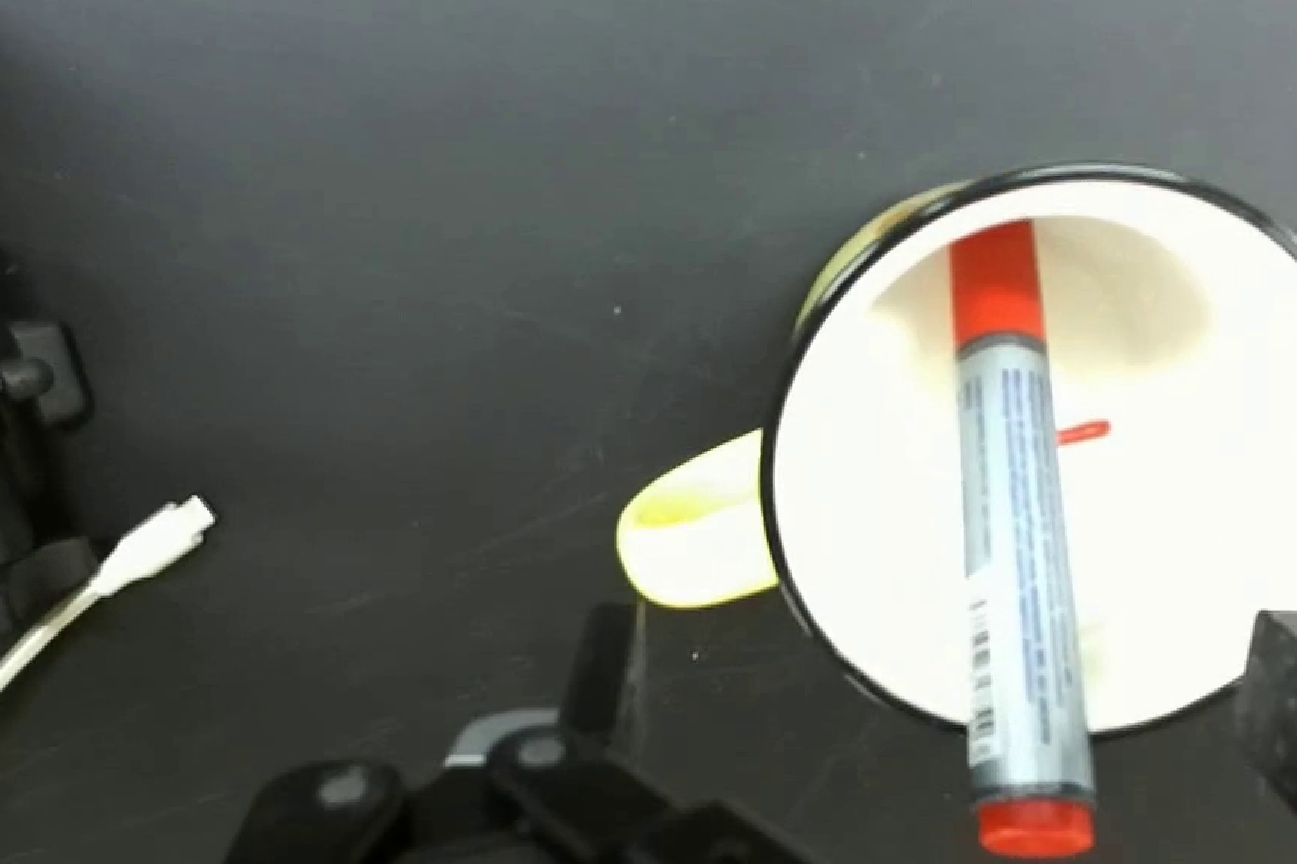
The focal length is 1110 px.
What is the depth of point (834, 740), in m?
0.29
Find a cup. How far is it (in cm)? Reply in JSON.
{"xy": [1202, 323], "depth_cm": 17.9}
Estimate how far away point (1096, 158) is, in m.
0.24
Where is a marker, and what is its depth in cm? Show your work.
Location: (1028, 689)
Opposite edges: (967, 542), (1065, 539)
Apparent size = sqrt((1065 - 967)**2 + (542 - 539)**2) = 98 px
True size ~ 1.6 cm
Depth = focal length * true size / apparent size = 1110 * 1.6 / 98 = 18.1 cm
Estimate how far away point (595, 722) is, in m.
0.12
